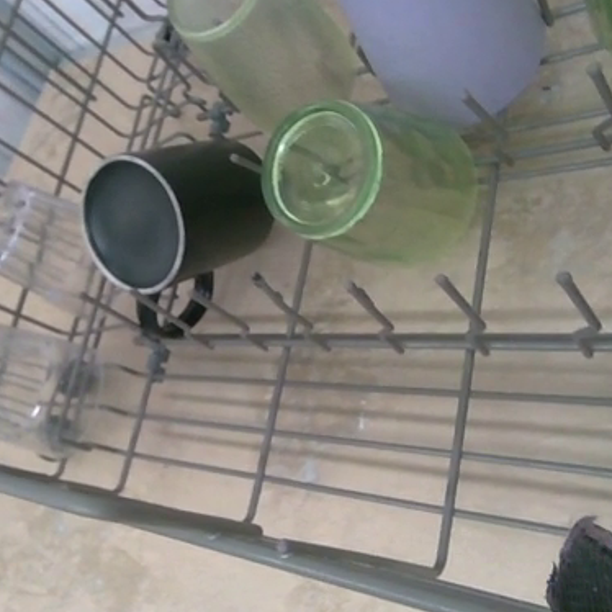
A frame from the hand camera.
- From the camera's view, the space between the green cup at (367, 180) and the black mug lies on which side of the green cup, right or left? Format: JSON
- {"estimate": "left"}
- If the photo were rotated 180 degrees, which side of the black mug would the green cup be on, left or right? Format: JSON
- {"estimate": "left"}
